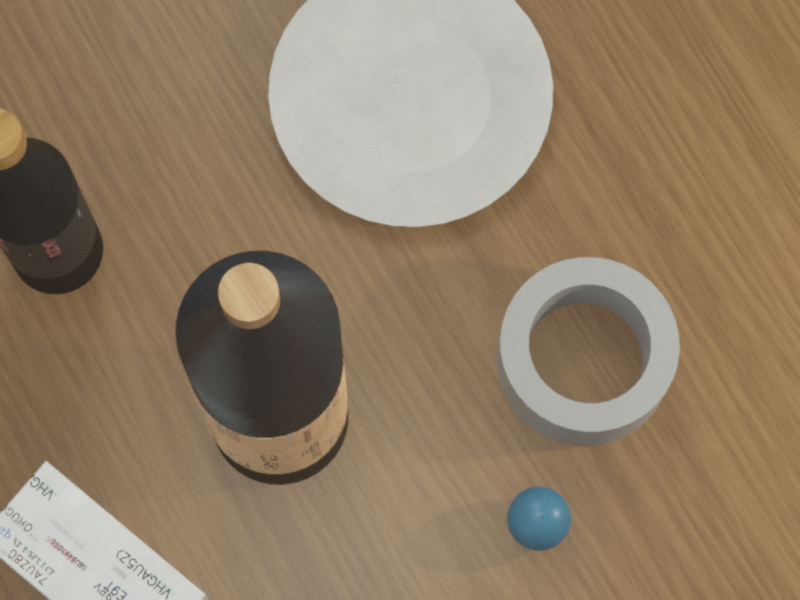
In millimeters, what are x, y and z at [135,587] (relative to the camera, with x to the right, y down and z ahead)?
(-156, 169, 1279)

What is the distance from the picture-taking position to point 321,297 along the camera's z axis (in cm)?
114.7

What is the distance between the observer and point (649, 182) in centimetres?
142.1

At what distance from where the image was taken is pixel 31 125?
1429 millimetres

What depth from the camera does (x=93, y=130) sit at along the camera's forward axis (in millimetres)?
1429

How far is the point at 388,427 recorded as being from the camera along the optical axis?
1.379m

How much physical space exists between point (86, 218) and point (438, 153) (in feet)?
0.788

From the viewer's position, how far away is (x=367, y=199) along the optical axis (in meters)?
1.404

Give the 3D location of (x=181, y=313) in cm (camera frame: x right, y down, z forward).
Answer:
(-11.6, 0.7, 115.2)

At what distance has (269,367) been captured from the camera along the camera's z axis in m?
1.121

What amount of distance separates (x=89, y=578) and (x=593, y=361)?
0.350m

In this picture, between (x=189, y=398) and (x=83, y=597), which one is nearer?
(x=83, y=597)

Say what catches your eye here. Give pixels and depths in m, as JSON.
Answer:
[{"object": "ball", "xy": [539, 518], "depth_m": 1.325}, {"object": "plate", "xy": [410, 104], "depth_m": 1.430}]

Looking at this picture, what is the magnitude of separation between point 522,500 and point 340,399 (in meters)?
0.147

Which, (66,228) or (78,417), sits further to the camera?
(78,417)

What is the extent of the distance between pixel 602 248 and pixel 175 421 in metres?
0.297

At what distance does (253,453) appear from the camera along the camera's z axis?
1.270 metres
